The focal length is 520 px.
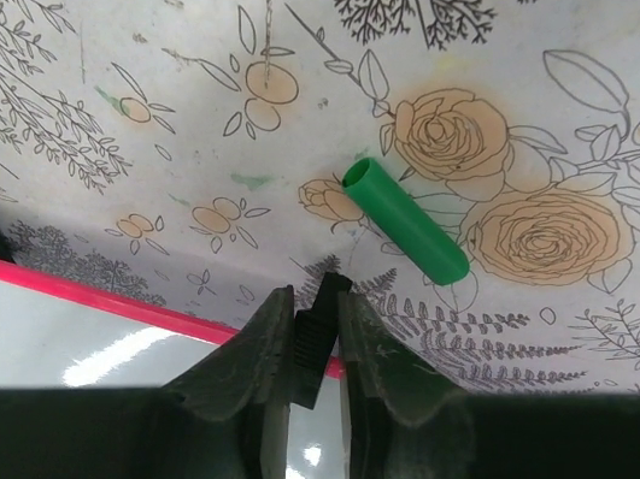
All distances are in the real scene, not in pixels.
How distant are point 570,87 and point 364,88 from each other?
0.138 feet

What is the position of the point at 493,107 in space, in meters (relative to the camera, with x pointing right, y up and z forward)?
(0.037, 0.028, 0.109)

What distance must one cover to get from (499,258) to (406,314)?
4.6 cm

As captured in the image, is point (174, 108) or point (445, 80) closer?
point (445, 80)

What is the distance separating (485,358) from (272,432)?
13.5 cm

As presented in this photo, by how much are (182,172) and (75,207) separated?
0.06 meters

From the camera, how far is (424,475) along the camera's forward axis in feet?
0.14

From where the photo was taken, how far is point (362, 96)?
11.5 centimetres

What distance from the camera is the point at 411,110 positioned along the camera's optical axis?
114 millimetres

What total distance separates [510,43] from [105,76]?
0.317ft

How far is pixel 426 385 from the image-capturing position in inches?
3.12

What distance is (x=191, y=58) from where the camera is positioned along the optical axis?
12.0 cm

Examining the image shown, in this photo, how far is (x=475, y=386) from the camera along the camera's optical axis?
8.22 inches

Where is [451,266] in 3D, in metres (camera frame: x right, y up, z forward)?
(0.035, -0.007, 0.138)

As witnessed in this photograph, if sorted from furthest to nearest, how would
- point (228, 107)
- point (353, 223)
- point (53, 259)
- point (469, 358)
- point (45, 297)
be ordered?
point (53, 259) > point (469, 358) > point (45, 297) > point (353, 223) > point (228, 107)

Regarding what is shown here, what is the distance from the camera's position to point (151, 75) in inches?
4.99

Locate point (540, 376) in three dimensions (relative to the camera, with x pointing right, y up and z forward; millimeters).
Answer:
(82, -51, 190)

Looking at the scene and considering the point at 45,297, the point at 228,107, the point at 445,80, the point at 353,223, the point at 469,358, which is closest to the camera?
the point at 445,80

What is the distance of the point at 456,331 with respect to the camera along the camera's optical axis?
0.18 metres

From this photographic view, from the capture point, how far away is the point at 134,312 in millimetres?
166

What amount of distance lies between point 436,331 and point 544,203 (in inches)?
2.88

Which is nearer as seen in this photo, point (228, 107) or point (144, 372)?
point (228, 107)

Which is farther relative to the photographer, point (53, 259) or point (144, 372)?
point (53, 259)
